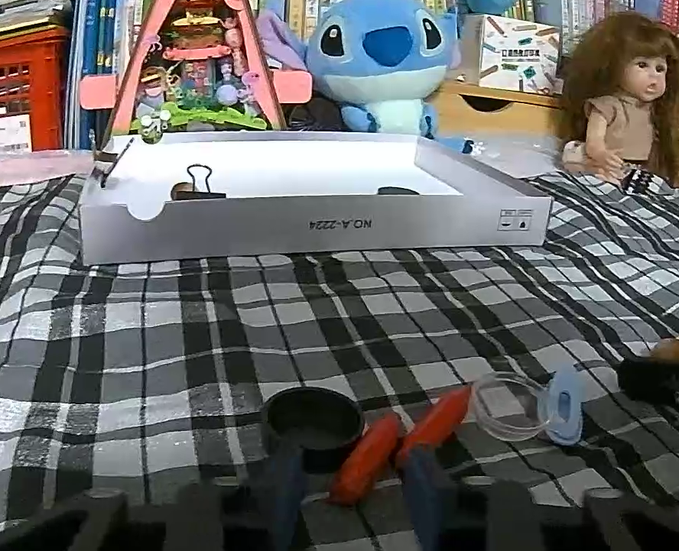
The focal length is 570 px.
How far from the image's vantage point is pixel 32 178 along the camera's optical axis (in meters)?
0.447

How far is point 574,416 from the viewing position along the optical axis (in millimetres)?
189

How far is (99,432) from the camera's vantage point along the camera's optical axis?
0.577 ft

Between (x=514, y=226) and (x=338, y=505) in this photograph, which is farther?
(x=514, y=226)

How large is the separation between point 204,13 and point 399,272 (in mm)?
348

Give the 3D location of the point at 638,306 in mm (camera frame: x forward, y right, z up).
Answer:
(305, 177, -16)

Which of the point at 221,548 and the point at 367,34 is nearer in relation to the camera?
the point at 221,548

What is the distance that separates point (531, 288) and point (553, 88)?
495 mm

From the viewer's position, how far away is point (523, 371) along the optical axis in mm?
230

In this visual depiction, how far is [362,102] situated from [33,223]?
13.58 inches

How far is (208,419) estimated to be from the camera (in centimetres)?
18.8

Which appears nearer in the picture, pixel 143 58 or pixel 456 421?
pixel 456 421

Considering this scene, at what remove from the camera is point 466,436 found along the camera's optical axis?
188 millimetres

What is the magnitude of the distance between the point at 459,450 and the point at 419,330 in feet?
0.260

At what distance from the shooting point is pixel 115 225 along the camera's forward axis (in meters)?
0.286

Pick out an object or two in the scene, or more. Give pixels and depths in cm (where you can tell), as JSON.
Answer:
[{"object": "light blue clip", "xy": [565, 406], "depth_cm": 19.7}, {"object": "black cap", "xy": [314, 422], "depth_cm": 17.7}, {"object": "clear little dish", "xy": [508, 406]}]

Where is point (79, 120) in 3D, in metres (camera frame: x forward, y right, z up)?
(0.545, -0.274, 0.167)

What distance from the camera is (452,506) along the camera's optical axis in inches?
3.72
